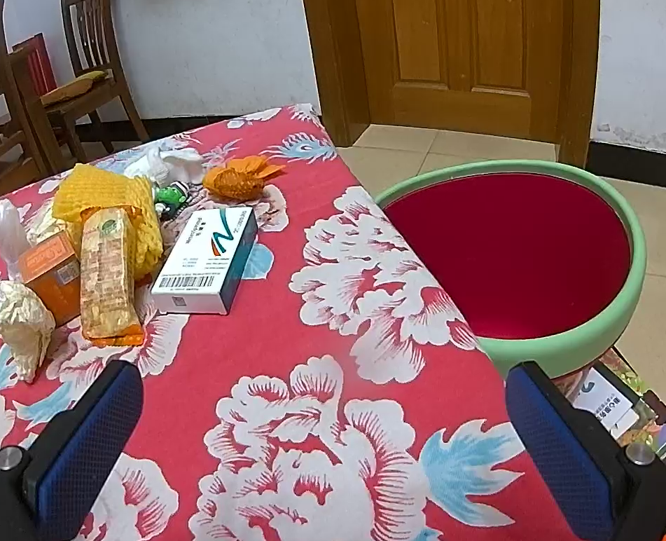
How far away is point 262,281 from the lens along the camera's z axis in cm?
28.0

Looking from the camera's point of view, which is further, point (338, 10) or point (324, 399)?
point (338, 10)

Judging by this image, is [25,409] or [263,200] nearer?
[25,409]

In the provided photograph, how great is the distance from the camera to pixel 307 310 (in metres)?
0.26

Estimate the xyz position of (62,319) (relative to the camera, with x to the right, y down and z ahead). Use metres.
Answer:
(-0.195, 0.038, 0.267)

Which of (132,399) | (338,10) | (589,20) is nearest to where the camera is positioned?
(132,399)

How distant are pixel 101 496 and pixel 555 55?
1646 millimetres

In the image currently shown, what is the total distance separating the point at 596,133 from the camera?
117.8cm

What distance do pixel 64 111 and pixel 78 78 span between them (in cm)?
37.2

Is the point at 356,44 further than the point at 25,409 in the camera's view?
Yes

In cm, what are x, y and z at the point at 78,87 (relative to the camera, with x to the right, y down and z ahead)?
(-110.9, -77.8, 151.0)

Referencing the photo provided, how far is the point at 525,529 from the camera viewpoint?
14.2 cm

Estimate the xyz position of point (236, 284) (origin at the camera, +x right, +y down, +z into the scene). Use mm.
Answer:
(-63, 9, 276)

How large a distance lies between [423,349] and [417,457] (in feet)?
0.20

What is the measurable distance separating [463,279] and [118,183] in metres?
0.38

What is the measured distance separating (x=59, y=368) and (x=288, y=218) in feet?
0.66

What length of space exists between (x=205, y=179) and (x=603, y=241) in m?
0.36

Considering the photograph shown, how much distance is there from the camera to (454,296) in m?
0.50

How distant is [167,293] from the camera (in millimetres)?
254

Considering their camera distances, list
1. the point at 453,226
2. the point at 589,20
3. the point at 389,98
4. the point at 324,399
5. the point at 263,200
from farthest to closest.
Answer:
the point at 389,98 > the point at 589,20 > the point at 453,226 > the point at 263,200 > the point at 324,399

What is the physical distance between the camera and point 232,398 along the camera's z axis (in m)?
0.21

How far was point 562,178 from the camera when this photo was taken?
0.36m

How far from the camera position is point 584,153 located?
123.0 cm
